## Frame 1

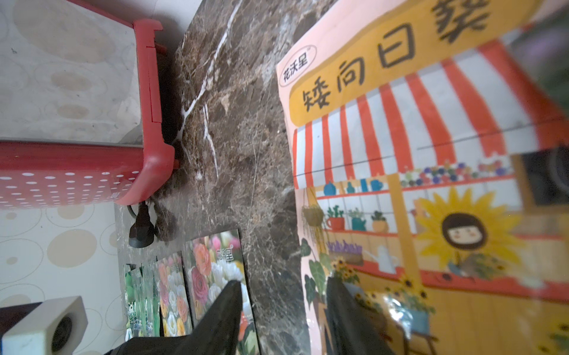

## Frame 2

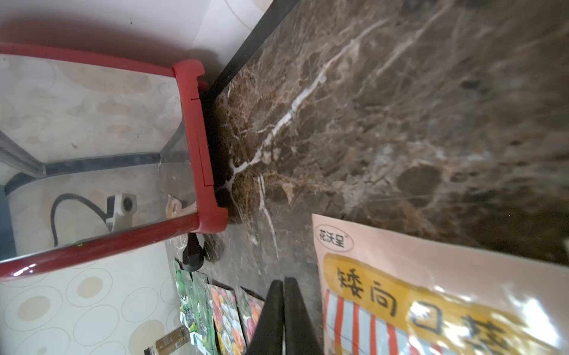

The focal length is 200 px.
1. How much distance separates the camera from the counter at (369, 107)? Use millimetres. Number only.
97
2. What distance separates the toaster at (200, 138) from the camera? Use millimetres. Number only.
201
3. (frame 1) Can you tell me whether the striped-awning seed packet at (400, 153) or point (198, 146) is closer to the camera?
striped-awning seed packet at (400, 153)
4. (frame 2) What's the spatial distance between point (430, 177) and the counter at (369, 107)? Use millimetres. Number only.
40
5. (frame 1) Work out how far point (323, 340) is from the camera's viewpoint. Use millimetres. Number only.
104
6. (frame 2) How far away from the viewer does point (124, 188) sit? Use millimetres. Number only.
167
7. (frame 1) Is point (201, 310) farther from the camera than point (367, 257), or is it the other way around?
point (201, 310)
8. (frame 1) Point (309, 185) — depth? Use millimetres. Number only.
105
